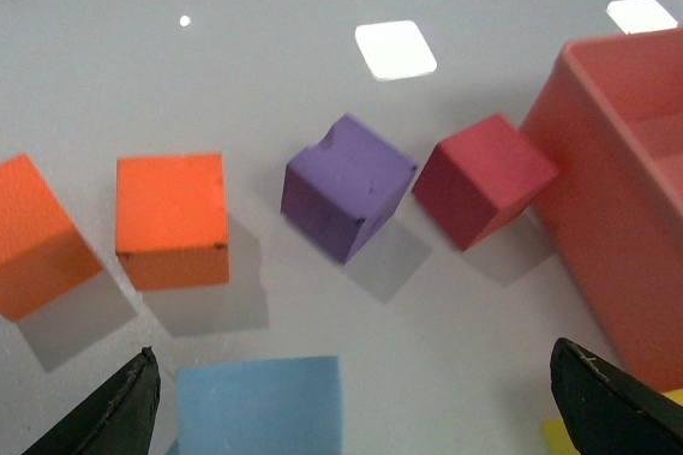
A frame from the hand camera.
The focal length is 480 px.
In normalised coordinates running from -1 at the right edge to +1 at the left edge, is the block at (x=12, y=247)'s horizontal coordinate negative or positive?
positive
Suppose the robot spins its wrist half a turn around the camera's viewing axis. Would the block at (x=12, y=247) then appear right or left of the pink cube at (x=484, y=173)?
right
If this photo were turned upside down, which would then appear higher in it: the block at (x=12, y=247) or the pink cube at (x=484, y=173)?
the block
